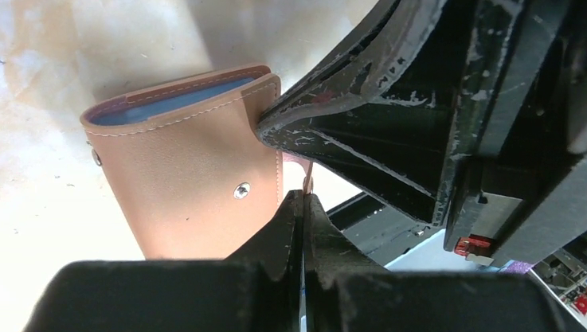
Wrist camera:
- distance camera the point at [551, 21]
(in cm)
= 4.2
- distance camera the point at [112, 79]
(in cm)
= 12.3
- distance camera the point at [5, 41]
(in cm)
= 10.2
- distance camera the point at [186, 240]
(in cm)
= 16.0
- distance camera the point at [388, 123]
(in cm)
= 10.3
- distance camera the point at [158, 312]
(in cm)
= 3.1
